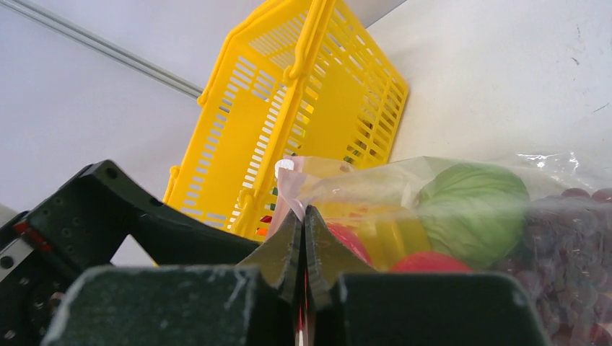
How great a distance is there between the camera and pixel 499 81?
0.42 meters

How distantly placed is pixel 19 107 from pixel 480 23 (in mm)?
961

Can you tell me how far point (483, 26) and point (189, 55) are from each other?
0.72 meters

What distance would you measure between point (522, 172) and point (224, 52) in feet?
1.68

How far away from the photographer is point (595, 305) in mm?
237

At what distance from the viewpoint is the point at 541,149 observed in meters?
0.35

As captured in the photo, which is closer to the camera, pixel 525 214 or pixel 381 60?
pixel 525 214

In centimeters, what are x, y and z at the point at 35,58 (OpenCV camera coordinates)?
(-63.0, -26.9, 74.4)

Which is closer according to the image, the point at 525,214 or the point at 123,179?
the point at 123,179

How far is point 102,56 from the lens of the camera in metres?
0.82

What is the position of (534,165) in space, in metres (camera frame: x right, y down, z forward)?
(0.266, -0.007, 0.350)

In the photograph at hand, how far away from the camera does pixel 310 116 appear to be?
0.38 meters

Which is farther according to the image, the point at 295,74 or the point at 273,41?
the point at 273,41

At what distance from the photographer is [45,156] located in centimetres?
75.1

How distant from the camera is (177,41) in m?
0.84

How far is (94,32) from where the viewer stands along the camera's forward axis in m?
0.82

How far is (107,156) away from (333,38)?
0.72 m

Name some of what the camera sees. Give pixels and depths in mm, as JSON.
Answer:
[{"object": "basket", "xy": [302, 107], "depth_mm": 369}]
